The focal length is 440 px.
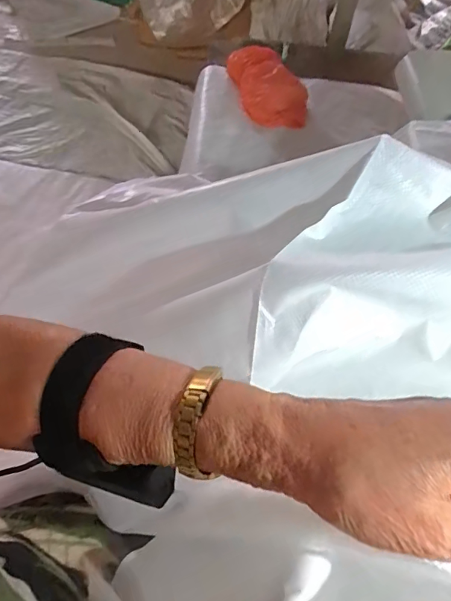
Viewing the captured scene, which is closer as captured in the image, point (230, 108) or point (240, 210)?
point (240, 210)

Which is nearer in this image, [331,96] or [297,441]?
[297,441]

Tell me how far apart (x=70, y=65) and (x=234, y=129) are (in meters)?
1.48

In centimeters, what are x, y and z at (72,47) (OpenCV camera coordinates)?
(-70.4, -116.4, 203.3)

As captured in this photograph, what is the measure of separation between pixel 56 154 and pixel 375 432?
1567mm

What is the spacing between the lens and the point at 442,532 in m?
0.17

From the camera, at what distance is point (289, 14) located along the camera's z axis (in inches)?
65.33

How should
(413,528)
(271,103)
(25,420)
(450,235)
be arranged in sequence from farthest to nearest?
1. (271,103)
2. (450,235)
3. (25,420)
4. (413,528)

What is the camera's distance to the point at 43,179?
56.10 inches

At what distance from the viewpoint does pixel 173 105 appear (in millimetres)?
1800

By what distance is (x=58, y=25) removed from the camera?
2201 millimetres

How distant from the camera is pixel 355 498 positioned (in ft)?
0.55

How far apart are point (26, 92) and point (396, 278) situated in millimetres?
1905

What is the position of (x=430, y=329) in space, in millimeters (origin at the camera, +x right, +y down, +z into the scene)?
(153, 22, 331)

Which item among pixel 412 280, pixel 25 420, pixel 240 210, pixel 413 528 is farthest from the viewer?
pixel 240 210

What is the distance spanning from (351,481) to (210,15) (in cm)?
198.2

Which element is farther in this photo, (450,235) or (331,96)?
(331,96)

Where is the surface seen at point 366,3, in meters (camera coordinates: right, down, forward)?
(0.547, -1.152, 1.715)

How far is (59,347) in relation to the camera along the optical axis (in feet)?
0.73

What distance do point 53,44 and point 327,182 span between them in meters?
2.15

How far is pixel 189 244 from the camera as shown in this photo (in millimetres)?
418

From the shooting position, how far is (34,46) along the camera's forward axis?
2074 mm

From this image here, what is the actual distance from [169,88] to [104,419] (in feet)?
6.08
